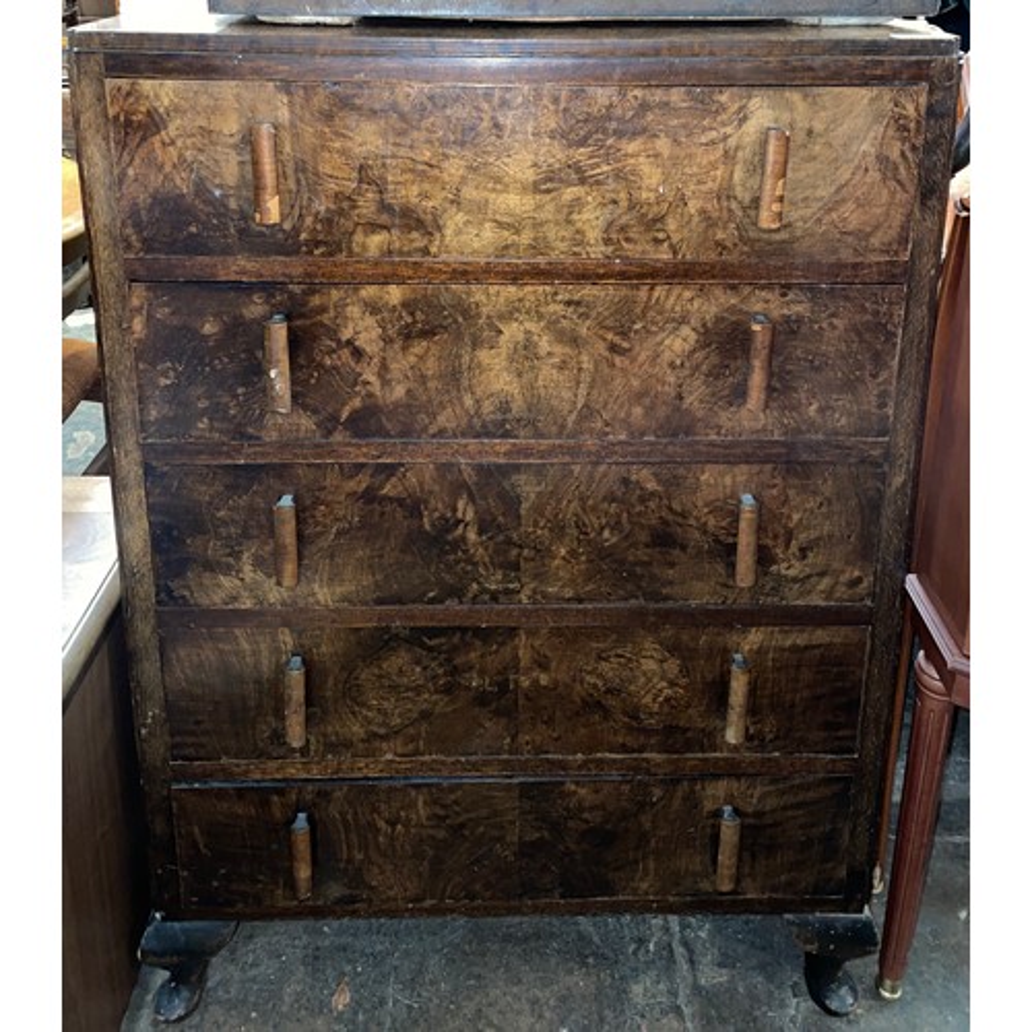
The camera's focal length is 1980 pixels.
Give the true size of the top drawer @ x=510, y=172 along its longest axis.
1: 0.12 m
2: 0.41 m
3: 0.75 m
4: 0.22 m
3
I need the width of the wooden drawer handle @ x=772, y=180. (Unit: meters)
0.02 m
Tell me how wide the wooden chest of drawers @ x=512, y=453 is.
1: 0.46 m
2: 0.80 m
2
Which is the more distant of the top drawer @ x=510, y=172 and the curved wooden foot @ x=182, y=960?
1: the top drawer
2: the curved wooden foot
2
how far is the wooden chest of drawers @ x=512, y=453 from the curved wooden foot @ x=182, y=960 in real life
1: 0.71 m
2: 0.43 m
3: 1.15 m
1
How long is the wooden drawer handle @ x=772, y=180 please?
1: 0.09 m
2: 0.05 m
1
